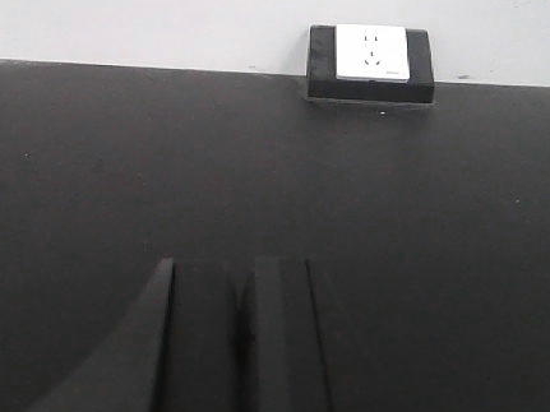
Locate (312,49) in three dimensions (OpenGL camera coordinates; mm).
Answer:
(45, 192, -763)

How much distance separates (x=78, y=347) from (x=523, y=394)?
0.794 feet

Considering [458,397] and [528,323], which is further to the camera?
[528,323]

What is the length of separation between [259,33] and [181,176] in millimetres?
321

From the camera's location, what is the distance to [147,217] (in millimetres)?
486

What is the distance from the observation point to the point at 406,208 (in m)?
0.525

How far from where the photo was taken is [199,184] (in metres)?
0.540

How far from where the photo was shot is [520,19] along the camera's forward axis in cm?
78.5

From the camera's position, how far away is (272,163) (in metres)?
0.585

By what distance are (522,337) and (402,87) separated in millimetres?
402

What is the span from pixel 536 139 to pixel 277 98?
280mm

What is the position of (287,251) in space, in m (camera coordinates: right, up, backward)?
(0.009, -0.033, -0.458)

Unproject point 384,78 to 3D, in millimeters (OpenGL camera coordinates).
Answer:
(128, 149, -736)

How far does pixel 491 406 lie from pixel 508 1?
0.580m

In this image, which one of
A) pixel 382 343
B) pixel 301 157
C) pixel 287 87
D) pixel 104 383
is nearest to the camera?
pixel 104 383

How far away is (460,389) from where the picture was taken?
355mm

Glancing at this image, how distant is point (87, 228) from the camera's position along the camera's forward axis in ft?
1.534

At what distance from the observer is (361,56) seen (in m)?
0.749

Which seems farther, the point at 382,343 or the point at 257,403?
the point at 382,343

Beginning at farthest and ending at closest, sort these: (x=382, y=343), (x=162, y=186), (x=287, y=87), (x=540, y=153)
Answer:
1. (x=287, y=87)
2. (x=540, y=153)
3. (x=162, y=186)
4. (x=382, y=343)

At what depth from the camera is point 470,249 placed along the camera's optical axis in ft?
1.566

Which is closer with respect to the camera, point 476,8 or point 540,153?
point 540,153

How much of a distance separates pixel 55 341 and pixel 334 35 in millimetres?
535
